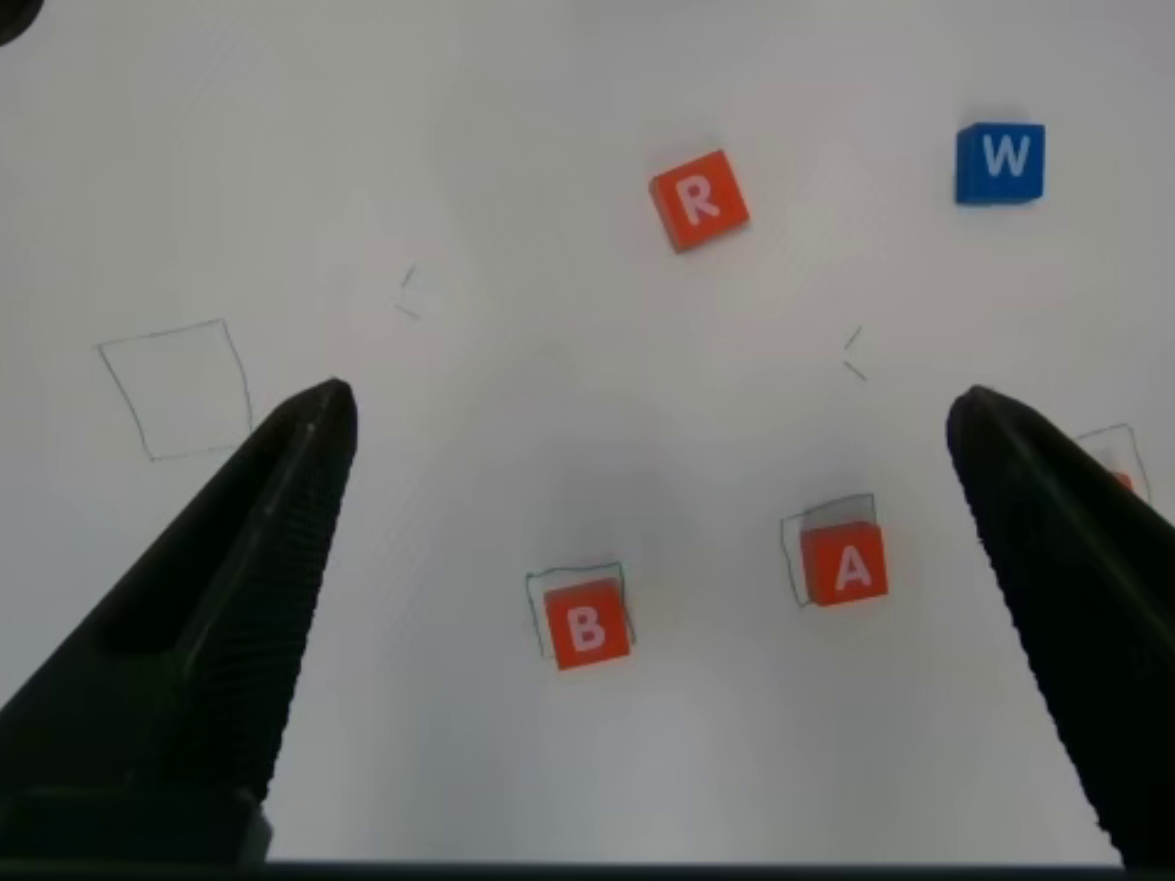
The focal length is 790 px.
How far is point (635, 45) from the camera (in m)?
0.32
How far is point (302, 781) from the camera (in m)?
0.33
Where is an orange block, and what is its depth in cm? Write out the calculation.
Location: (693, 192)
Endpoints: (660, 217), (735, 185)
Size in pixels = sqrt((735 - 660)**2 + (217 - 185)**2) = 82 px
Real size ~ 3.1 cm
Depth = focal length * real size / size in pixels = 790 * 3.1 / 82 = 29.9 cm
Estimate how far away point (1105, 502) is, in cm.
9.4
